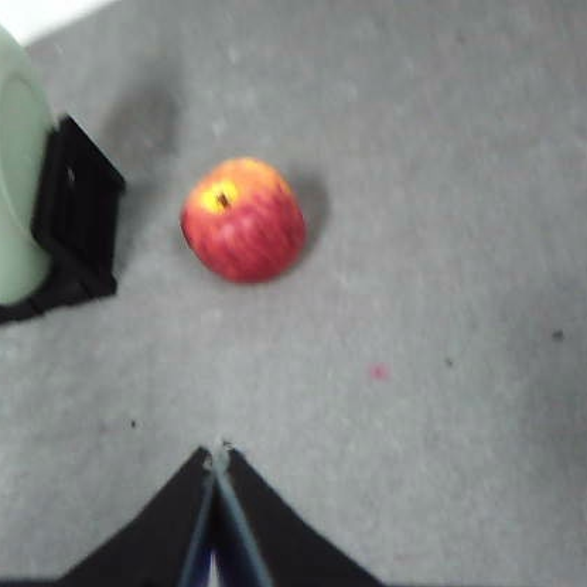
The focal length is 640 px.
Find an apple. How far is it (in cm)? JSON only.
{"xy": [242, 219], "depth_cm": 36.9}
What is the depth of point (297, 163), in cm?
45.5
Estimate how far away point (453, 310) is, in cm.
35.1
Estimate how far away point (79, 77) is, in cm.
64.1
